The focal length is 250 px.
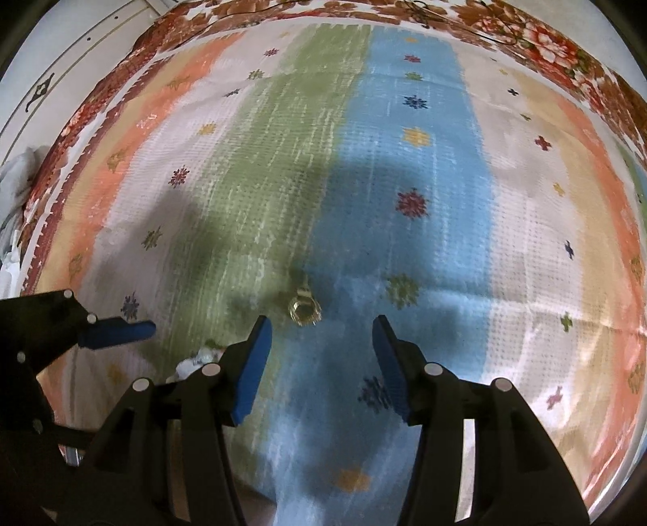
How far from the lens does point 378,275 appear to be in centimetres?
14.2

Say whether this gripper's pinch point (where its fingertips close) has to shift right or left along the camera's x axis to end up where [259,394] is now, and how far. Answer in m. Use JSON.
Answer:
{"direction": "left", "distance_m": 0.039}

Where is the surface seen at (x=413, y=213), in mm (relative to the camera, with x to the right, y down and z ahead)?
(58, -31, 152)

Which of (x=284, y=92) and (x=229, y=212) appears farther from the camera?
(x=284, y=92)

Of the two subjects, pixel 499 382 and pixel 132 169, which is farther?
pixel 132 169

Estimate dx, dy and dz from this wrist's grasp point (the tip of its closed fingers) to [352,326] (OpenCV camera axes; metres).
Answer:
(0.015, 0.000, 0.007)

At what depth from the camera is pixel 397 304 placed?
13.6 cm

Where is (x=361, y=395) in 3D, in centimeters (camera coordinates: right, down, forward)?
(2.1, 7.3, 12.2)

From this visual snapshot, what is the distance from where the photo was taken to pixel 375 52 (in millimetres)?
226

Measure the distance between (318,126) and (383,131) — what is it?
0.175 ft

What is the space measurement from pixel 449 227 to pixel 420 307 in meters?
0.056

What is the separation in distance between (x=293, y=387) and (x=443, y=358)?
87 mm

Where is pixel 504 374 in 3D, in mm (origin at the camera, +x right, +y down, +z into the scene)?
(113, 71, 113)

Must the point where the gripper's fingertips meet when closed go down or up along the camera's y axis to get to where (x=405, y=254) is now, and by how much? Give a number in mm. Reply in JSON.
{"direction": "up", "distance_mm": 41}

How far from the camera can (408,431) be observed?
11.1 cm

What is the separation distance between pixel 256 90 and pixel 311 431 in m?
0.304

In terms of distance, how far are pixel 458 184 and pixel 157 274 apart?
23.2cm

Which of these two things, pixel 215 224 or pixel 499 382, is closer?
pixel 499 382

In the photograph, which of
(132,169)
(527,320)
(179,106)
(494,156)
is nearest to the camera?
(527,320)

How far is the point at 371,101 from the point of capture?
0.624 feet

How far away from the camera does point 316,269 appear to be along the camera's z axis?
0.148m

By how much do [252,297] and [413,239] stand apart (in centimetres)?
10.6

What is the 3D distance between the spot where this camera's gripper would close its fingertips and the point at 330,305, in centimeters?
1.7

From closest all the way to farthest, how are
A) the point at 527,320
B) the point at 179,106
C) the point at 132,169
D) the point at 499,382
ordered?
the point at 499,382, the point at 527,320, the point at 132,169, the point at 179,106

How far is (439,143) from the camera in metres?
0.167

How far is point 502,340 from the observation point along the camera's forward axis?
0.394ft

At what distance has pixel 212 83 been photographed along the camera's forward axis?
0.773ft
